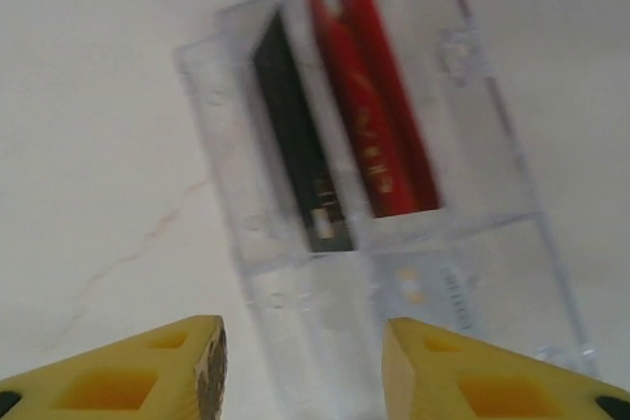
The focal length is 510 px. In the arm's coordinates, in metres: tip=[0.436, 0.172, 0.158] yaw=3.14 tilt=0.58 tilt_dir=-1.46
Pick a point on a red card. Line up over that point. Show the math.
Red card: pixel (371, 119)
Spot straight below the gripper: (324, 264)
Offset right in the image ≈ 0.017 m
Offset up in the image ≈ 0.053 m
Image right, in the arm's axes = (cos(yaw), sin(yaw)) = (cos(3.14), sin(3.14)) = (-1.000, 0.002)
Image up, in the arm's axes = (-sin(yaw), cos(yaw)) = (-0.002, -1.000)
Move = offset right × image right + offset up × image up = 0.017 × (-1.000, 0.002) + 0.053 × (-0.002, -1.000) = (-0.017, -0.053) m
Target = tip + move = (0.436, 0.172) + (-0.017, -0.053) = (0.419, 0.119) m
Length of the move = √((-0.017)² + (-0.053)²) = 0.056 m
Lined up before the move (within 0.02 m)? 0.056 ≥ 0.02, so no
